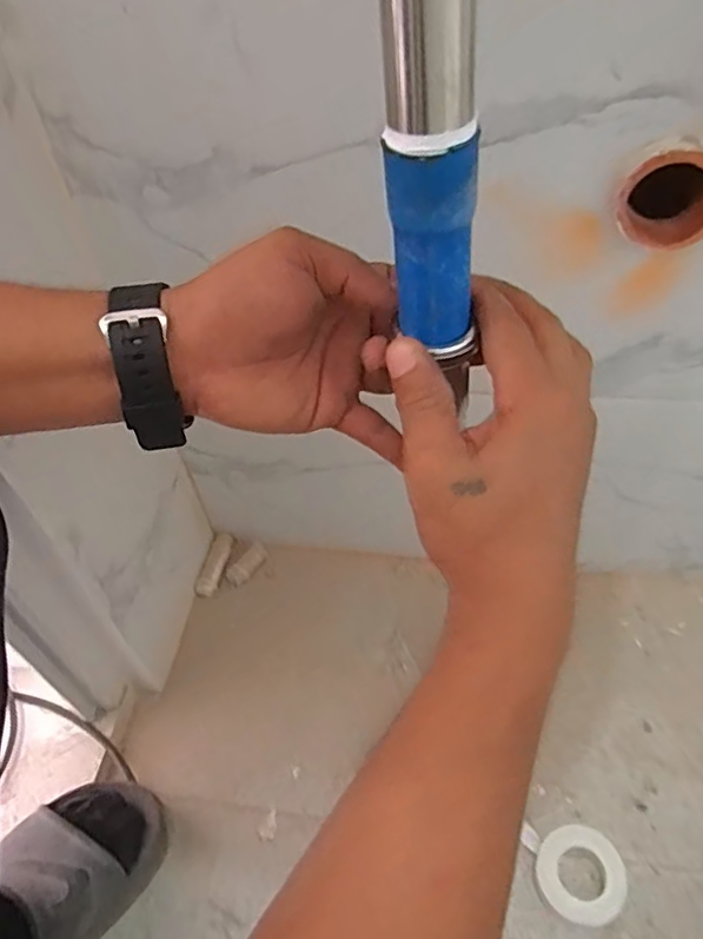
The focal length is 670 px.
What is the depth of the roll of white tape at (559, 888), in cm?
52.9
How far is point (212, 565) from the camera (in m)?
0.749
